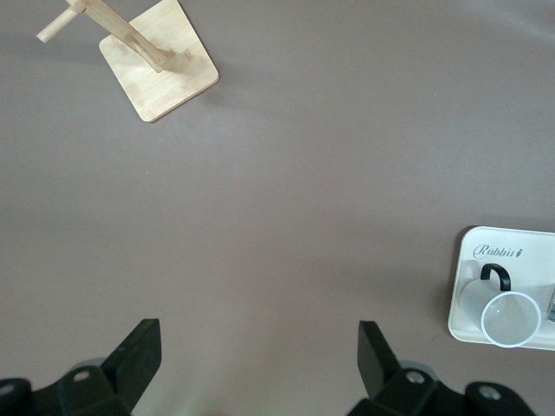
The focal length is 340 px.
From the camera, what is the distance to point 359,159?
1.980 ft

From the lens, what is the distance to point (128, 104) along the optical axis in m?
0.607

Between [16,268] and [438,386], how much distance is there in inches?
31.06

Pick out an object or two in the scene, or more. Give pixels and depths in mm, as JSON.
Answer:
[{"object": "cup", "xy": [507, 316], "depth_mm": 592}, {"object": "tray", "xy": [486, 245], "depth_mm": 610}]

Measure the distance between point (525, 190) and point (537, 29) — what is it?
0.271 meters

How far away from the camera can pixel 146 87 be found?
59.4 cm

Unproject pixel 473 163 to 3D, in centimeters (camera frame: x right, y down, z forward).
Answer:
(34.6, -8.6, 59.7)

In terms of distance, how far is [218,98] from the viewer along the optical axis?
59.9cm

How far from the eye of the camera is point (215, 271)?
0.639 meters

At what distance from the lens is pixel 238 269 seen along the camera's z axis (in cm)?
63.6

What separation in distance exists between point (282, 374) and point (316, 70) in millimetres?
577

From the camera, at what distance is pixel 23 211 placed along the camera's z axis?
0.638 meters

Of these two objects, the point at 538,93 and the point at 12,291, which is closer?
the point at 538,93

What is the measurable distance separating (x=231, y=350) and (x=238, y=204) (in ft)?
0.950

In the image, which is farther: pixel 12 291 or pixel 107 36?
pixel 12 291

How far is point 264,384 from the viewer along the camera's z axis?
26.13 inches

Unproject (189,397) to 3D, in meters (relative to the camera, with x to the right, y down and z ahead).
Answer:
(-0.183, 0.375, 0.673)
